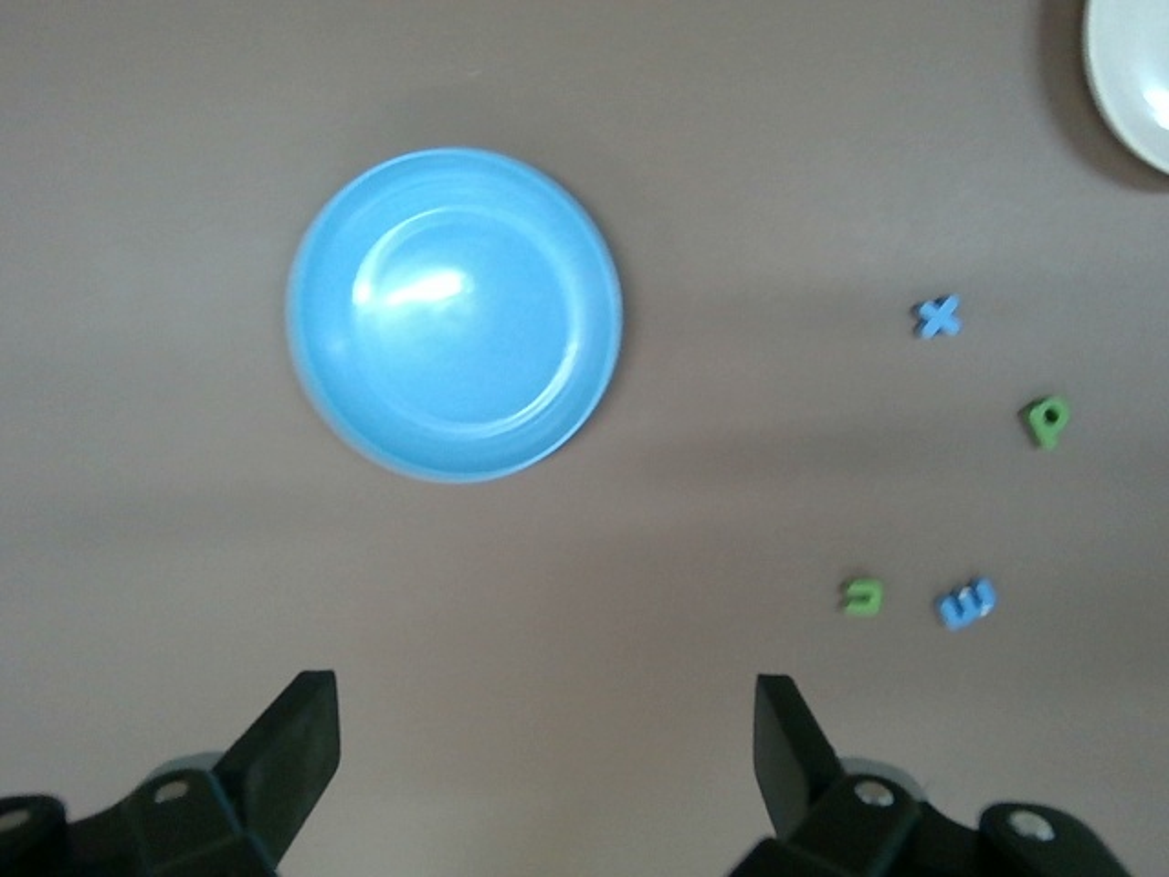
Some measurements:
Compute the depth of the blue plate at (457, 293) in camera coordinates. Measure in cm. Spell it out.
forty-five centimetres
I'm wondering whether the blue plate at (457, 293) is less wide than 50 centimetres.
yes
